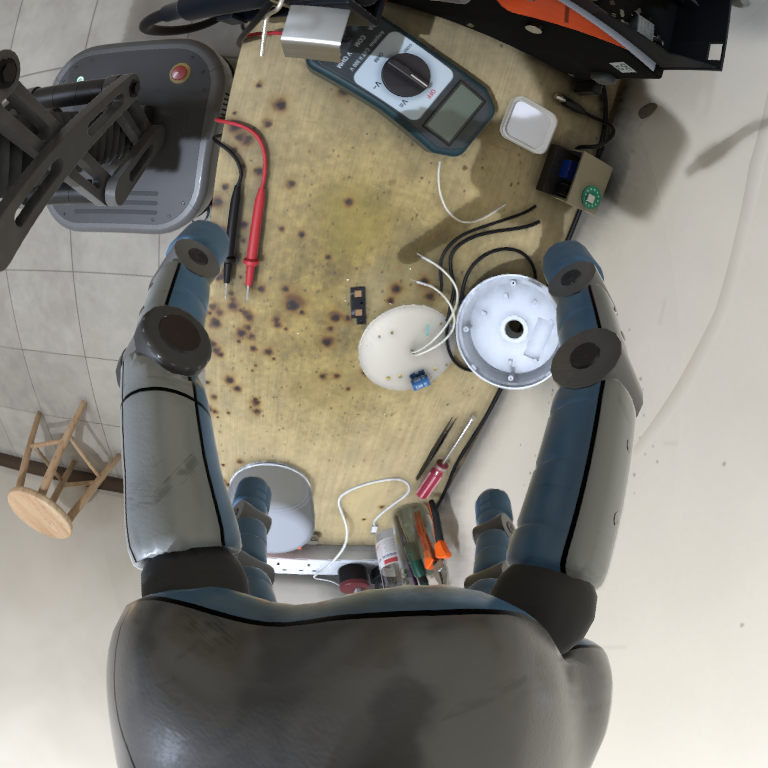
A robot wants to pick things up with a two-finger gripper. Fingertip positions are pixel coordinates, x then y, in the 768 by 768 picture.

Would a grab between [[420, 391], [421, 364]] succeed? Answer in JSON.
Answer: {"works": true}

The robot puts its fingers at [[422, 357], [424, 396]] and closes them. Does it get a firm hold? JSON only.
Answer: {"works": true}

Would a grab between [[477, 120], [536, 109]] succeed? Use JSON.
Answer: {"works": false, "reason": "finger_hits_object"}

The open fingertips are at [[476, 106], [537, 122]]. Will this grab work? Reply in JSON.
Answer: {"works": false, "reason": "finger_hits_object"}

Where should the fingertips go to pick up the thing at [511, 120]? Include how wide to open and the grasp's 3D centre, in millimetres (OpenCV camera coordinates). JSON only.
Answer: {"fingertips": [[519, 158], [534, 91]], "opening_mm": 67, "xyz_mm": [124, -225, 258]}

